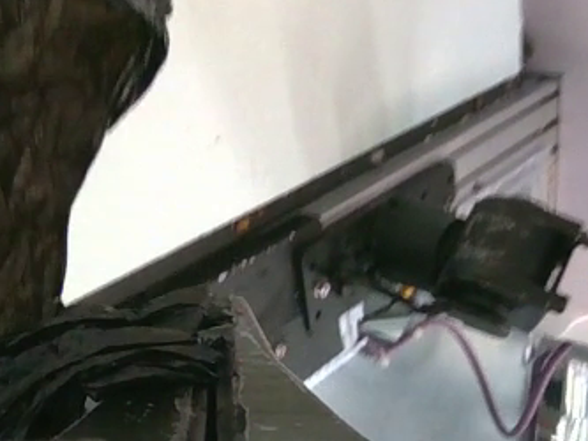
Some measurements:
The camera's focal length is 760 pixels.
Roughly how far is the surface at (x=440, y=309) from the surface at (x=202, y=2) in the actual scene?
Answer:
About 26.2cm.
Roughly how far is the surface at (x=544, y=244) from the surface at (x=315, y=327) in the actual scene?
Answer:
About 16.9cm.
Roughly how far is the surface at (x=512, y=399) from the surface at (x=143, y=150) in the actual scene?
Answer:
About 60.6cm.
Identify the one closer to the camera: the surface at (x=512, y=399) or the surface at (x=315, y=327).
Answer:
The surface at (x=315, y=327).
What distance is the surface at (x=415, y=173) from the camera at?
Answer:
About 62.4cm.
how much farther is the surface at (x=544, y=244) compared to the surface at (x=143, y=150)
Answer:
About 8.3cm.
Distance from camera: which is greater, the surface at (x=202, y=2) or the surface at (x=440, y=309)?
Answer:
The surface at (x=440, y=309).
